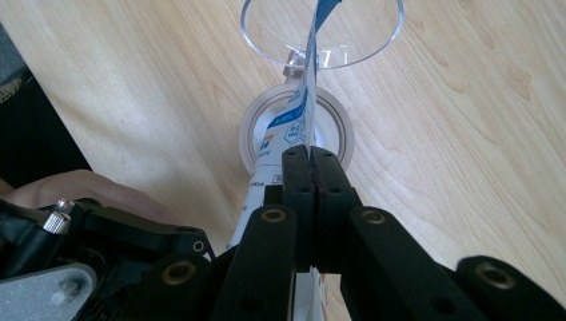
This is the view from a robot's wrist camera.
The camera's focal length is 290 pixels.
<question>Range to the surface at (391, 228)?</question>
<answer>7.0 cm</answer>
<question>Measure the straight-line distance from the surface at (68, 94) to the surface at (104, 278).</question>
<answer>24.6 cm</answer>
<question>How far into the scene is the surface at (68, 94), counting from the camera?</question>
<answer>27.3 cm</answer>
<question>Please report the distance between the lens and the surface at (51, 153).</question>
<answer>30.5 cm</answer>
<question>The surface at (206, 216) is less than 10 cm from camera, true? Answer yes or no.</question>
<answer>no</answer>
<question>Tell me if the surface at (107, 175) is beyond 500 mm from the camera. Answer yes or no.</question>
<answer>no</answer>
